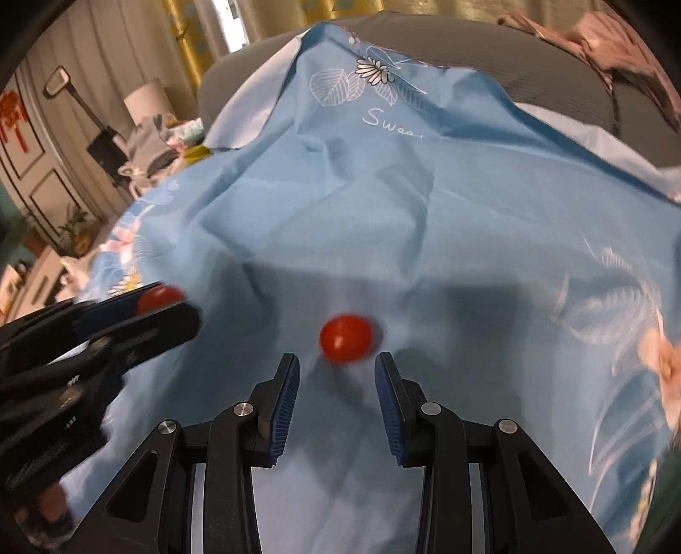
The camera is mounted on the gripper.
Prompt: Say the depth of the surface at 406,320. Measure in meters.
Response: 0.139 meters

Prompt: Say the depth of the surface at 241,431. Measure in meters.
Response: 0.066 meters

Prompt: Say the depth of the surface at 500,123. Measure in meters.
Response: 0.238 meters

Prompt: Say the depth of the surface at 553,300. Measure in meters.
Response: 0.104 meters

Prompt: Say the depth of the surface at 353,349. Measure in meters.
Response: 0.129 meters

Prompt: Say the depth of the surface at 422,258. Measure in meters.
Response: 0.137 meters

